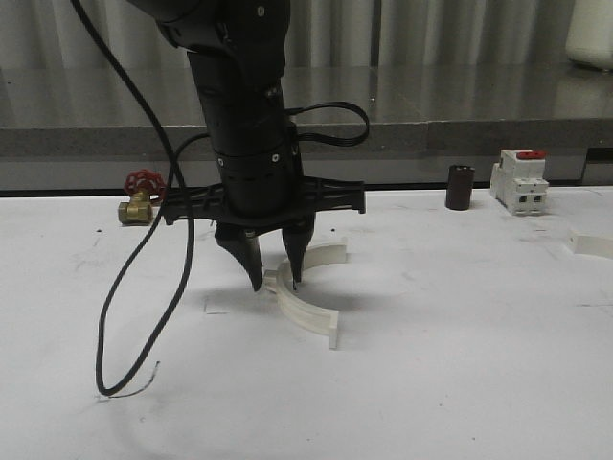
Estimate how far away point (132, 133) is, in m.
0.620
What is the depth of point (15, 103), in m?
1.283
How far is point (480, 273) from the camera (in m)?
0.460
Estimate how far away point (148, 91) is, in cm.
125.3
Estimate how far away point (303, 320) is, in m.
0.381
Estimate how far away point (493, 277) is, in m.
0.455
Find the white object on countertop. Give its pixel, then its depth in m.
(590, 40), 1.011 m
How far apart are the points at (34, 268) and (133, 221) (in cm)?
12.0
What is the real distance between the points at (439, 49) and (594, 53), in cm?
37.0
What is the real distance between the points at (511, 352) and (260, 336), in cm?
19.3
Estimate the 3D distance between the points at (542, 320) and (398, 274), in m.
0.130
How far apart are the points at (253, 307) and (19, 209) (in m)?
0.409
